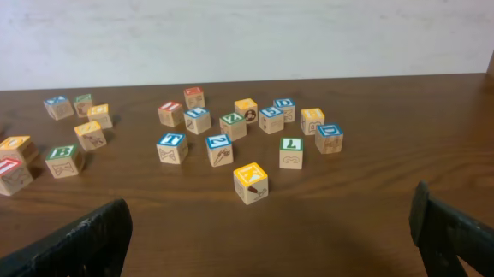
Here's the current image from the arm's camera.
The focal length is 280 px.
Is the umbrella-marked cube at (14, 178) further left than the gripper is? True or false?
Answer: True.
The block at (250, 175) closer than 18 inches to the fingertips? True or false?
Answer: True.
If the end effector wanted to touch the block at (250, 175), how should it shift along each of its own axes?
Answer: Left by 0.8 inches; down by 4.3 inches; forward by 7.3 inches.
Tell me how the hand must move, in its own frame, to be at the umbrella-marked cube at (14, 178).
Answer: Left by 12.0 inches; down by 5.0 inches; forward by 7.8 inches.
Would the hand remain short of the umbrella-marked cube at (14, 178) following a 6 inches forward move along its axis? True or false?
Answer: True.
